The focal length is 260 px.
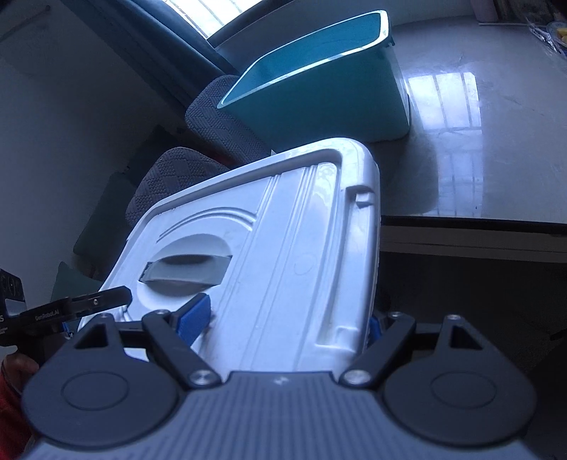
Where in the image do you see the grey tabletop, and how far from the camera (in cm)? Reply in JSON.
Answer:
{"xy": [478, 141], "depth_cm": 27.5}

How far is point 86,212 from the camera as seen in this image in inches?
49.76

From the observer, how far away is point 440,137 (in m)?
0.321

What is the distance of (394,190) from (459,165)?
10.0 centimetres

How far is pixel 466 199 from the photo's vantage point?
256 millimetres

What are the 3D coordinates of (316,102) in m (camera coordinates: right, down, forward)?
(0.051, -0.194, 0.343)

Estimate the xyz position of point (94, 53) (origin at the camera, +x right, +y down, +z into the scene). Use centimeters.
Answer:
(-118.5, -116.6, 102.8)

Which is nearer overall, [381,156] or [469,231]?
[469,231]

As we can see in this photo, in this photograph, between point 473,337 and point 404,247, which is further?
point 404,247

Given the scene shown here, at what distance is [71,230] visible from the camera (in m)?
1.209

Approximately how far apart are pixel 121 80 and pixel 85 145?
483 millimetres

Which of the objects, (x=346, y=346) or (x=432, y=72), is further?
(x=432, y=72)

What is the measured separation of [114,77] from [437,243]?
1.858 metres

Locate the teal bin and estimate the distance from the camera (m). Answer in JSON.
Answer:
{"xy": [319, 105], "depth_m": 0.348}

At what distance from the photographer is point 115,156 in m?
1.340

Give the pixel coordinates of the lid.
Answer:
[284,254]

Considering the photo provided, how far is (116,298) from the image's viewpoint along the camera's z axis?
195 mm

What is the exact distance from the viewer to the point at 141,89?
4.399 feet

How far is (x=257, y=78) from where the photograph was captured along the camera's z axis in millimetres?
509

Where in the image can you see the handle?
(184, 272)

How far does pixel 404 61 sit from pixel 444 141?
344 millimetres
